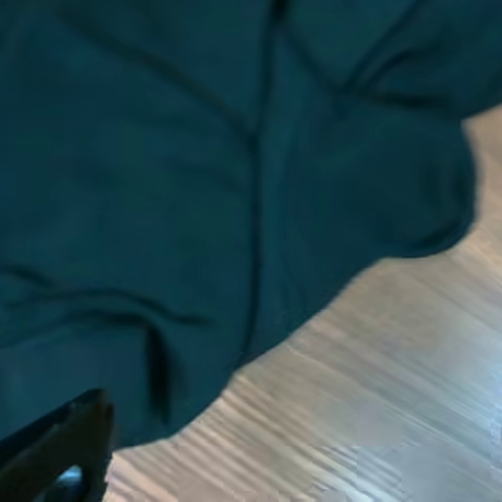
1. Is the black garment at (145,181) on the gripper's right or left side?
left
2. Along the tool's pointing axis, how far past the tip is the black garment at (145,181)? I need it in cm.
11.7 centimetres
